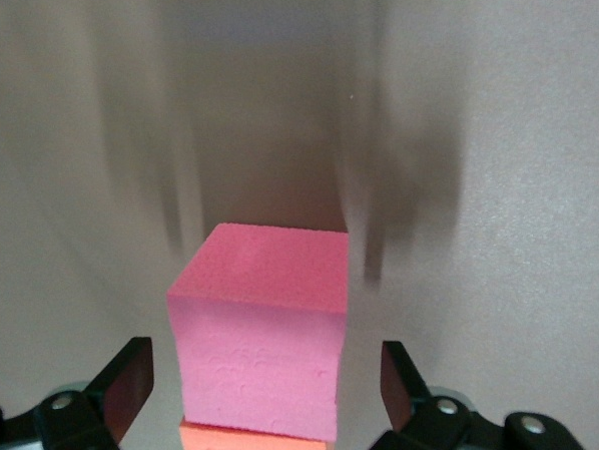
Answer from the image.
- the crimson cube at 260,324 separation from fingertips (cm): 4.6
